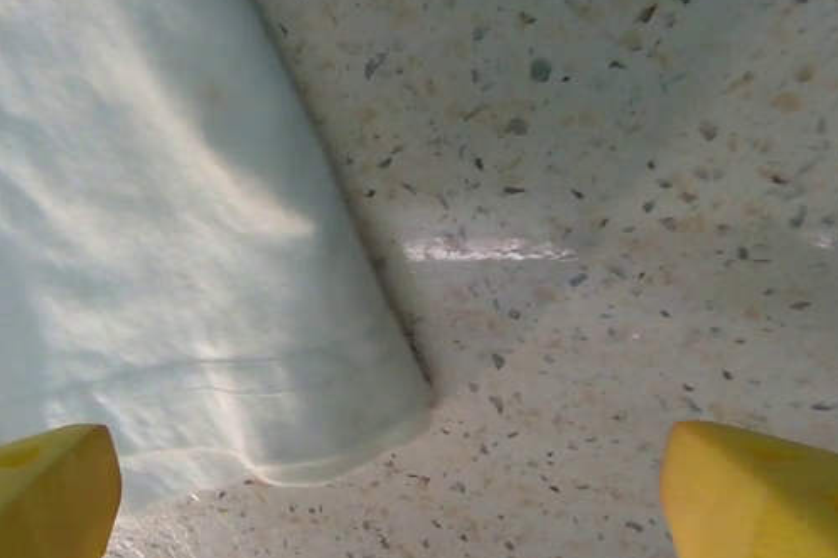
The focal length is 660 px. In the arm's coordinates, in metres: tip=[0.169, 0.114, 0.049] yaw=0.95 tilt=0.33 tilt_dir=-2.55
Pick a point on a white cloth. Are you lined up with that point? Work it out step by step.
White cloth: pixel (93, 223)
Going straight down, the gripper lands at: (450, 319)
Gap right in the picture ≈ -0.083 m
Gap up in the picture ≈ 0.012 m
Picture right, in the arm's axes = (cos(yaw), sin(yaw)) = (cos(0.95), sin(0.95)) = (0.582, 0.813)
Picture up, in the arm's axes = (-sin(yaw), cos(yaw)) = (-0.813, 0.582)
Move = gap right × picture right + gap up × picture up = -0.083 × (0.582, 0.813) + 0.012 × (-0.813, 0.582) = (-0.058, -0.060) m
New position = tip + move = (0.169, 0.114) + (-0.058, -0.060) = (0.111, 0.054) m
Distance to move = √((-0.058)² + (-0.060)²) = 0.083 m
Lined up (within 0.02 m)? 0.083 ≥ 0.02, so no
